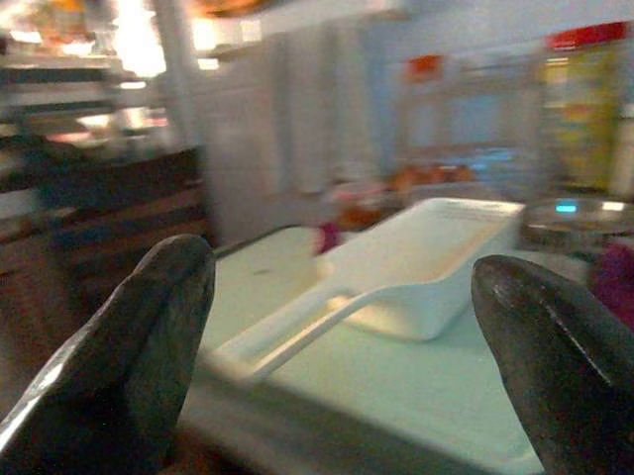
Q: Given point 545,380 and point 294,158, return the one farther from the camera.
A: point 294,158
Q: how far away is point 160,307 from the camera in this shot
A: 68 mm
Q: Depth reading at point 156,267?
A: 78 mm
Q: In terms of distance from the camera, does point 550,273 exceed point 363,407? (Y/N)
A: N
